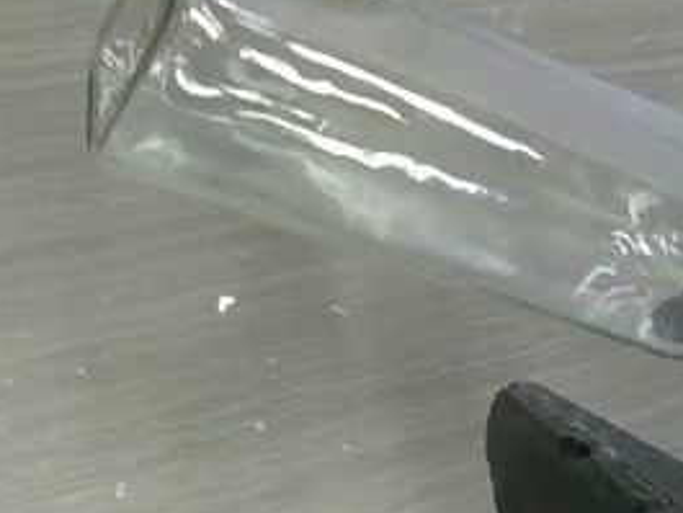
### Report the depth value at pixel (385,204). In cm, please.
Maybe 27 centimetres.

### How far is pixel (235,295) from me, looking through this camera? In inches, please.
Approximately 22 inches.

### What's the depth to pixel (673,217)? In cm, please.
29 centimetres from the camera.

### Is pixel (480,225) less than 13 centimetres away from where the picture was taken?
No

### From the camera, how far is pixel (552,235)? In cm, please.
Around 29 centimetres.

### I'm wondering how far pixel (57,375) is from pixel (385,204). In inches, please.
Just about 11 inches.

